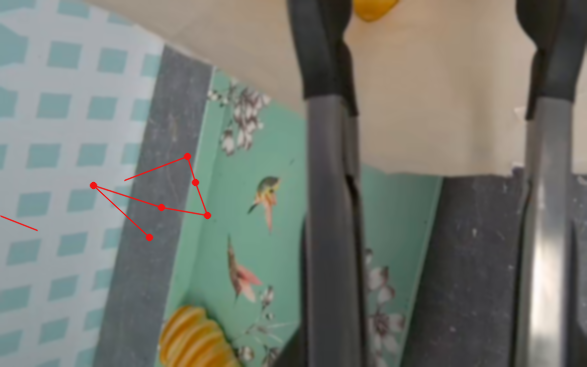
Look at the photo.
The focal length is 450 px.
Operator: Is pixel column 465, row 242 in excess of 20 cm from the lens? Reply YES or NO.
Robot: YES.
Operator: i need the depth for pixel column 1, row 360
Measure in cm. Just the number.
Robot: 77.2
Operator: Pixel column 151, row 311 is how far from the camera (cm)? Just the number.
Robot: 68.1
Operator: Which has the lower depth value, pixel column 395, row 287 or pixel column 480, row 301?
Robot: pixel column 480, row 301
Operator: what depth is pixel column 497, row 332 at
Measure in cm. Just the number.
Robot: 31.7
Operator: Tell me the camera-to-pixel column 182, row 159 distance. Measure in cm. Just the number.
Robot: 61.7
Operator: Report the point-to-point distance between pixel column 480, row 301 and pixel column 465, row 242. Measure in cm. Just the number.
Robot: 4.0
